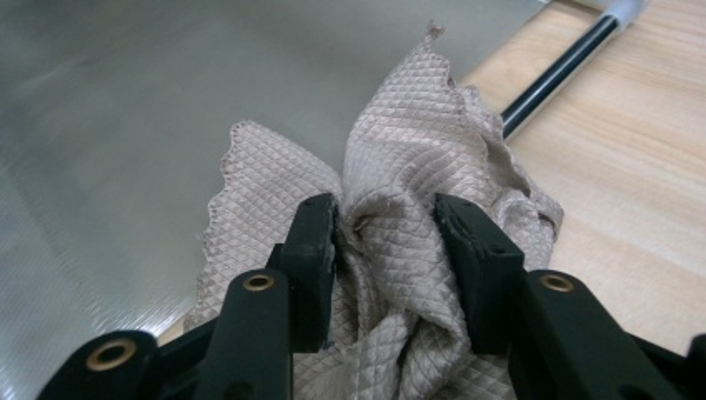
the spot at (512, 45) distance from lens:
171 mm
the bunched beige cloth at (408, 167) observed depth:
99 mm
